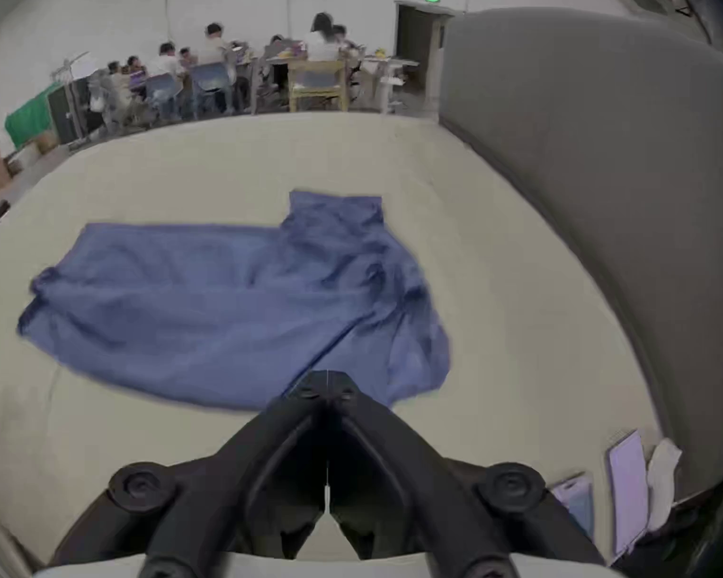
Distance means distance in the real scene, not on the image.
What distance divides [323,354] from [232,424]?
11.3 cm

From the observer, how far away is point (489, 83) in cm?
61.0

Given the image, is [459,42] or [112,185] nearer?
[112,185]

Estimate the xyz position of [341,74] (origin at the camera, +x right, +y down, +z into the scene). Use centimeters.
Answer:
(-12.8, -205.8, 203.6)

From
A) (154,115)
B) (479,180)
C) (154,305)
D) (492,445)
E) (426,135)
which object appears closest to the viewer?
(492,445)

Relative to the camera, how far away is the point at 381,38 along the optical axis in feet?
12.439

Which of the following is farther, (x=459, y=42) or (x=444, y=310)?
(x=459, y=42)

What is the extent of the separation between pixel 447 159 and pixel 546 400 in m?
0.647

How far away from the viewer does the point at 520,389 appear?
10.24 inches

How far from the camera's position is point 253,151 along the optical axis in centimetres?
61.6

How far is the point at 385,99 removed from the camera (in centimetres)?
244.5

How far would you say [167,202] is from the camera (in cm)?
42.7

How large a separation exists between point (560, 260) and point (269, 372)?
1.694ft

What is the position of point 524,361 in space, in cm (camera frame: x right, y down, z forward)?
(19.8, 9.0, 28.4)

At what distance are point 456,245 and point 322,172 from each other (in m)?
0.324

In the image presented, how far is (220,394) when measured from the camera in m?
0.224

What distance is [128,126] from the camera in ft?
7.459

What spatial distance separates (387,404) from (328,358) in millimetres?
74

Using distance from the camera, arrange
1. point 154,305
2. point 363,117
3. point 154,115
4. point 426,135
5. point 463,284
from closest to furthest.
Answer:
point 154,305
point 463,284
point 426,135
point 363,117
point 154,115

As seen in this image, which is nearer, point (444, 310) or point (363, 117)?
point (444, 310)

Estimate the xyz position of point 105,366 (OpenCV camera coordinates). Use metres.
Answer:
(-0.291, 0.102, 0.209)

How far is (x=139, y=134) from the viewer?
0.836m

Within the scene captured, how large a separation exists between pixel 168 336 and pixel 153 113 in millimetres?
4356
